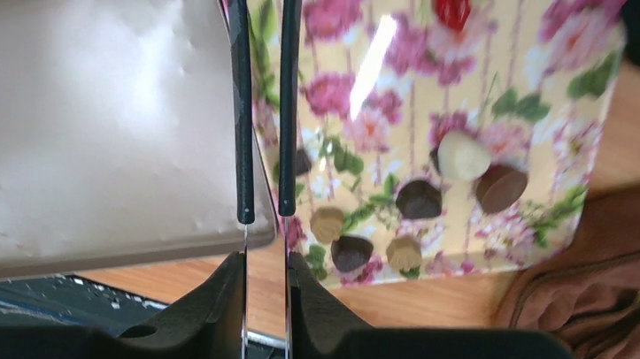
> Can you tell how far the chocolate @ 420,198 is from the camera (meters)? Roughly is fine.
Approx. 0.27 m
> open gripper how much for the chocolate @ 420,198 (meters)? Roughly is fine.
Approx. 0.03 m
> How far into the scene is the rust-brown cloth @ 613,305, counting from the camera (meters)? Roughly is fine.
Approx. 0.32 m
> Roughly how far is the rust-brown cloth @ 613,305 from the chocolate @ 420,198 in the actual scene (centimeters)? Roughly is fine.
Approx. 21 cm
